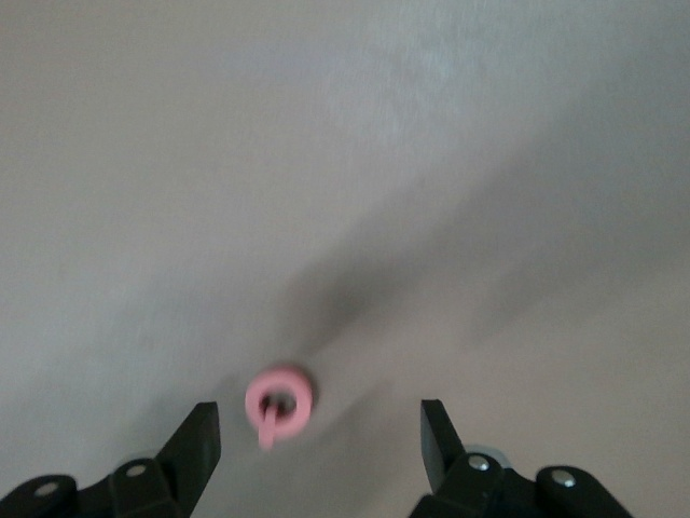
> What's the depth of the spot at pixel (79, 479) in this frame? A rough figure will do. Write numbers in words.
eight inches
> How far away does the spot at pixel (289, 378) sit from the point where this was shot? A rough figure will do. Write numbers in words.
eight inches
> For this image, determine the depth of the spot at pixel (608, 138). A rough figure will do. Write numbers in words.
eight inches
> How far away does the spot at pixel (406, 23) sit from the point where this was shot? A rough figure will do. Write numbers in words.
seven inches
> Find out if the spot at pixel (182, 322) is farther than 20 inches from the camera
no
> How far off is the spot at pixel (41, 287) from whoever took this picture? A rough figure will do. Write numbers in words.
eight inches
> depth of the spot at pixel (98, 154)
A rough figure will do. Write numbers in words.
eight inches
